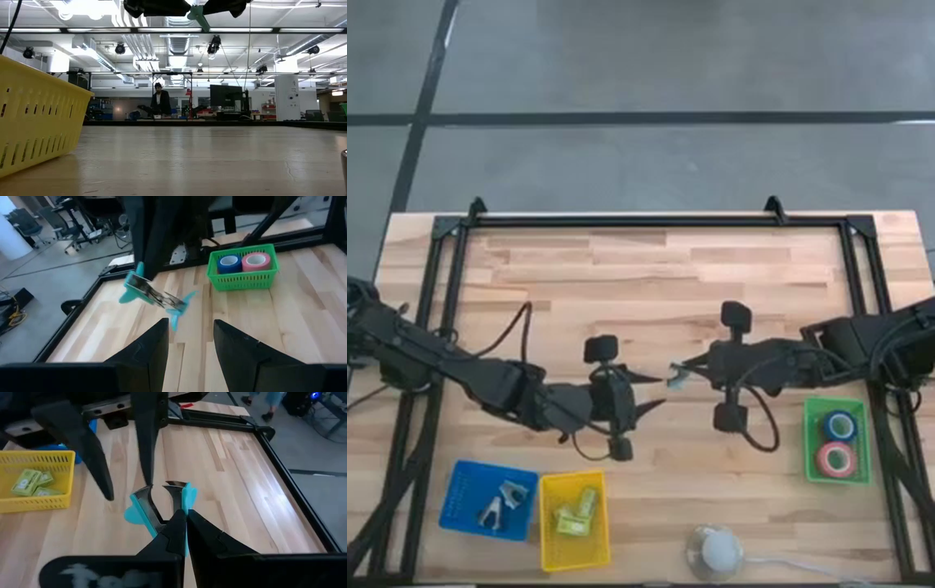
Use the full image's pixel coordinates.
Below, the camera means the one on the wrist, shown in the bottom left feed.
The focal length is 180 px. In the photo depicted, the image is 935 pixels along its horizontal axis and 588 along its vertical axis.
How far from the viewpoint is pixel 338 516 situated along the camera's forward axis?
1741 mm

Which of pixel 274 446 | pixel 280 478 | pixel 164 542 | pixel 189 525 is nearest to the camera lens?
pixel 164 542

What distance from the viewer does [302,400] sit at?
9.099ft

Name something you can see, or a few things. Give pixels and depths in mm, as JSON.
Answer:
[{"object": "teal stapler remover", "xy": [145, 505], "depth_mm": 127}]

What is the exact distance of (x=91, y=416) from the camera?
157 millimetres

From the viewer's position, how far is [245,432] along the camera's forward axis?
2.121 feet

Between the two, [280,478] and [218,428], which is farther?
[218,428]

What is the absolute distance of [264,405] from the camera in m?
3.021

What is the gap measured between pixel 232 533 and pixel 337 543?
0.248 meters

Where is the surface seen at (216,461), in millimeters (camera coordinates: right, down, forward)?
(128, -81, 517)

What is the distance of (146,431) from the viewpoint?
0.455 feet

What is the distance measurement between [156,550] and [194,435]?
0.551 metres

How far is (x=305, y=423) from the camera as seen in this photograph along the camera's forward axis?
2862 mm

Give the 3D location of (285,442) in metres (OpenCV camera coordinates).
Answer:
(1.537, -0.631, 2.389)

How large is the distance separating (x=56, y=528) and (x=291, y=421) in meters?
3.468

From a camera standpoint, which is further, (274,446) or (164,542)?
(274,446)

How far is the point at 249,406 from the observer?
2.888 meters

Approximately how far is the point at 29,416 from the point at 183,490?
14.3 centimetres
